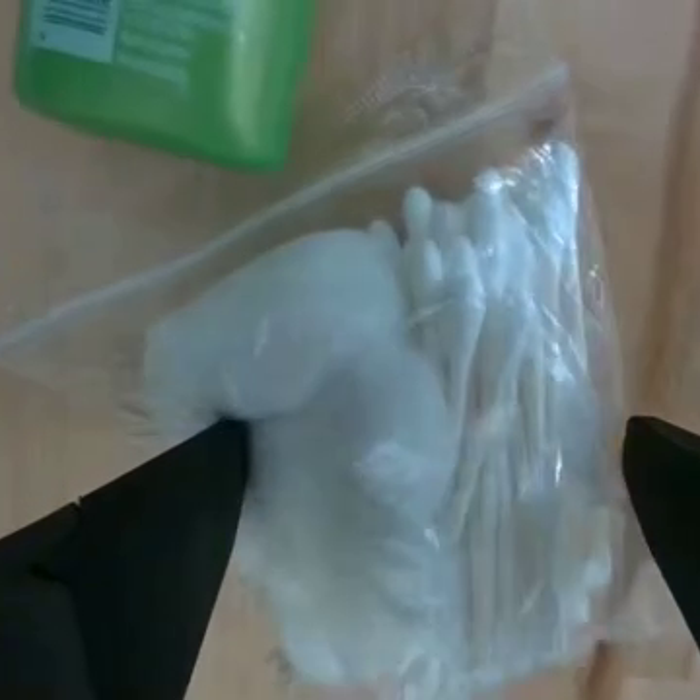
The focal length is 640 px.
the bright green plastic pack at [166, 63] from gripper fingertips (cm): 7
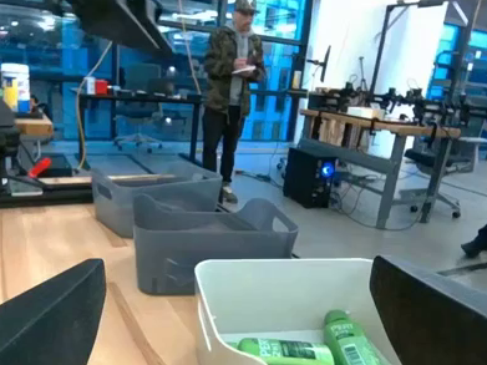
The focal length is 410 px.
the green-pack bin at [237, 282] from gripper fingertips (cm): 28
